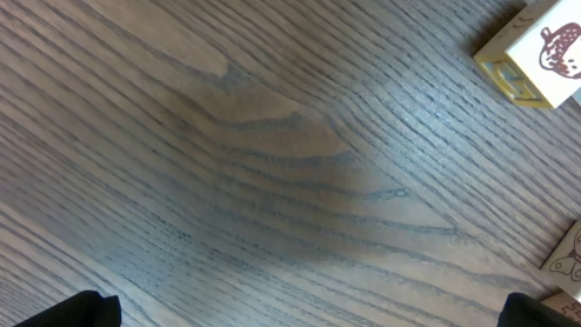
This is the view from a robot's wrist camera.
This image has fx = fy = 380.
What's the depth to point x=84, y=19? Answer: About 17.3 centimetres.
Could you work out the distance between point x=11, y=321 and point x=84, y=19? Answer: About 16.4 centimetres.
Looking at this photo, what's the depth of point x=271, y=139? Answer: About 18.0 centimetres.
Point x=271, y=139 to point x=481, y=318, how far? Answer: About 14.3 centimetres.
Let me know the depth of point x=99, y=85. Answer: About 17.8 centimetres.
